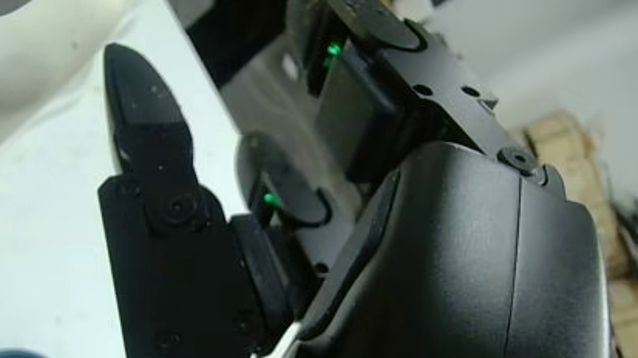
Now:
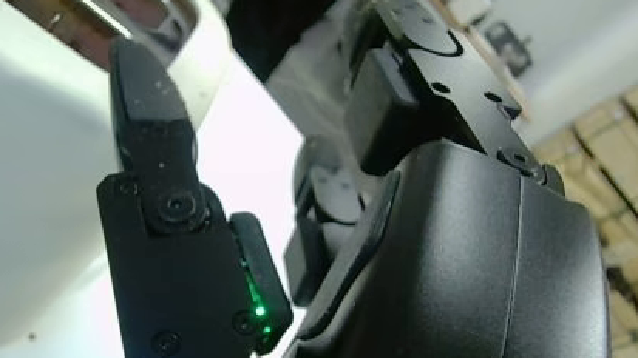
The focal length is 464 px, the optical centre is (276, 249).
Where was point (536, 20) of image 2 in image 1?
[471, 39]
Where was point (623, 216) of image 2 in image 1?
hidden
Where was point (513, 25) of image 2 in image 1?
[449, 39]
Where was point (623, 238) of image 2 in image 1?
hidden
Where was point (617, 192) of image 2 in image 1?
hidden
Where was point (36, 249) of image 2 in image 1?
out of view
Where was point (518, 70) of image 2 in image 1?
hidden
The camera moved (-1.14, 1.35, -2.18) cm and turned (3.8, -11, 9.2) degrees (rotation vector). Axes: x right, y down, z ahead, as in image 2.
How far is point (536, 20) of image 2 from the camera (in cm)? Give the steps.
In image 1: (471, 39)
Lens distortion: small
Without the rotation = (471, 39) rotated by (-3.8, 11, -9.2) degrees = (540, 19)
Disparity in x = 540 - 536 = 4 px, too small to triangulate
Depth ~ 269.2 cm
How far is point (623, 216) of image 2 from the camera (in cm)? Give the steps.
In image 1: hidden, so can't triangulate
Depth ~ 230.6 cm
